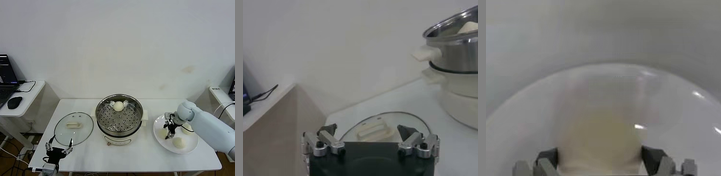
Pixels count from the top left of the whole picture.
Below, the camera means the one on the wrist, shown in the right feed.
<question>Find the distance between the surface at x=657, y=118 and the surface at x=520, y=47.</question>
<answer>Best guess: 152 millimetres.</answer>
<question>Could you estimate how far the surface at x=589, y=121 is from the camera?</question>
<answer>Approximately 236 millimetres.</answer>
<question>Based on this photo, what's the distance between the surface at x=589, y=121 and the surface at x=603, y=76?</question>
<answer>Somewhere around 48 millimetres.</answer>
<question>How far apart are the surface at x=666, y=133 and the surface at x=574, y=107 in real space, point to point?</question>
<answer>Close to 93 millimetres.</answer>
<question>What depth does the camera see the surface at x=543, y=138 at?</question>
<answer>The camera is 221 millimetres from the surface at x=543, y=138.</answer>
